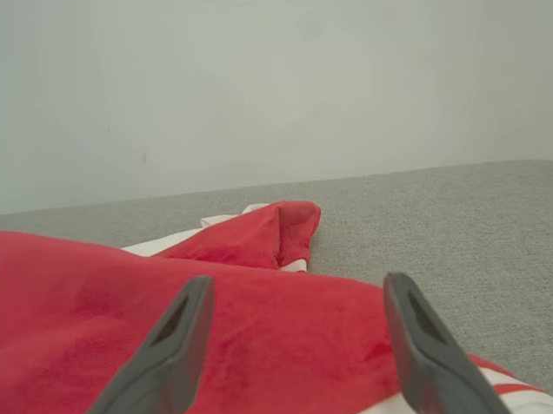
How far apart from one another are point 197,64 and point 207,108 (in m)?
0.050

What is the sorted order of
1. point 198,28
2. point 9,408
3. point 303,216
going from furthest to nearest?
point 198,28, point 303,216, point 9,408

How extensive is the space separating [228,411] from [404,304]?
0.076 meters

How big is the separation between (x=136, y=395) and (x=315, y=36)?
1.672 ft

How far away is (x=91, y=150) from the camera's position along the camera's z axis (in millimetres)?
573

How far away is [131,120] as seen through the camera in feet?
1.836

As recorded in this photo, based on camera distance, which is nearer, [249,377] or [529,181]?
[249,377]

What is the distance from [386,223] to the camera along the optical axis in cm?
31.2

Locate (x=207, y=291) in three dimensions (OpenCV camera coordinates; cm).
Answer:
(-1.7, 2.1, 10.5)

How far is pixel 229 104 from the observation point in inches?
21.78

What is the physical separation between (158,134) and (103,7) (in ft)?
0.469

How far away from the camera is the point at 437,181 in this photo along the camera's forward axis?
0.389 metres

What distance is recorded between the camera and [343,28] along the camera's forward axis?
1.700 ft

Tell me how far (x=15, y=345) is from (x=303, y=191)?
0.258 meters

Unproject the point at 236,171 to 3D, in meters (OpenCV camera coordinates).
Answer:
(-0.050, -0.046, 0.585)

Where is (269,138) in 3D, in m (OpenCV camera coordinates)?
(-0.006, -0.087, 0.569)

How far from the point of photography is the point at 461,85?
542mm

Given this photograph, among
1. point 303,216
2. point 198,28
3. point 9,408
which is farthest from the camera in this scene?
point 198,28

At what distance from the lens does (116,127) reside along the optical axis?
1.846 ft

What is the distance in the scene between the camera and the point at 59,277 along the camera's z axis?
0.207m

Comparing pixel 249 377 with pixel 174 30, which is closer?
pixel 249 377

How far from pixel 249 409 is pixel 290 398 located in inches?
0.56

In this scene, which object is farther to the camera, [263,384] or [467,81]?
[467,81]
